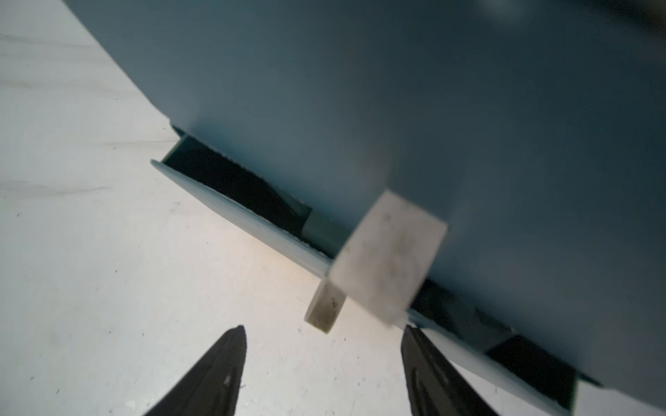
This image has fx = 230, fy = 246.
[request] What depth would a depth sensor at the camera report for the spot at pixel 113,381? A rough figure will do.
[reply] 19 cm.
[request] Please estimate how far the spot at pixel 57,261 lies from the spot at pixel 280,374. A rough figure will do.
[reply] 22 cm.
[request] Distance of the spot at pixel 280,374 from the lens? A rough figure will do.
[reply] 20 cm.
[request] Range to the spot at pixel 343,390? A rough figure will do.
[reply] 20 cm.
